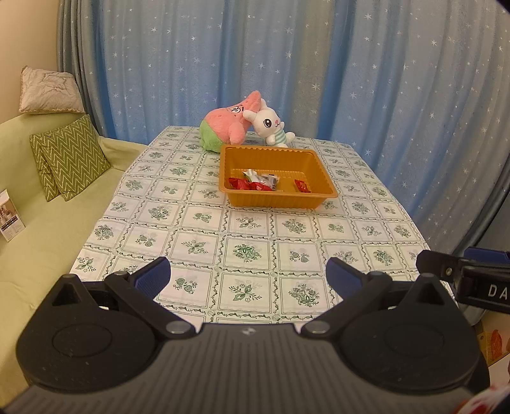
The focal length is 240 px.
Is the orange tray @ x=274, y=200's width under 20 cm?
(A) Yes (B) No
(B) No

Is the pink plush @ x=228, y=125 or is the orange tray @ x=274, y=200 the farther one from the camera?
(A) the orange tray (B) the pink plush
(B) the pink plush

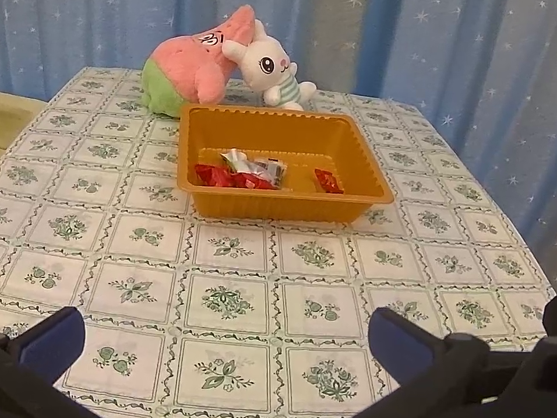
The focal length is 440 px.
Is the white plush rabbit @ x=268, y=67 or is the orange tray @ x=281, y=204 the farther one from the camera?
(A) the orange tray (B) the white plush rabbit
(B) the white plush rabbit

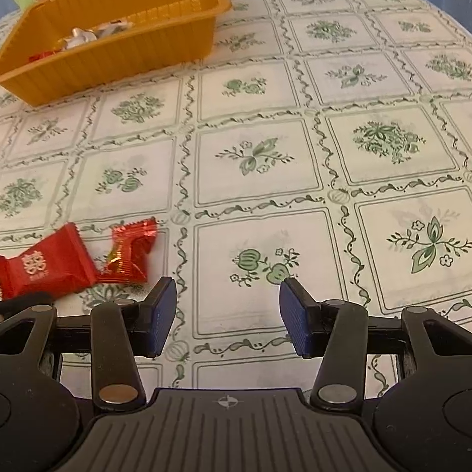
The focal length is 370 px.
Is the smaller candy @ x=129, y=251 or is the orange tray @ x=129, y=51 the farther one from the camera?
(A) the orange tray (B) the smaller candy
(A) the orange tray

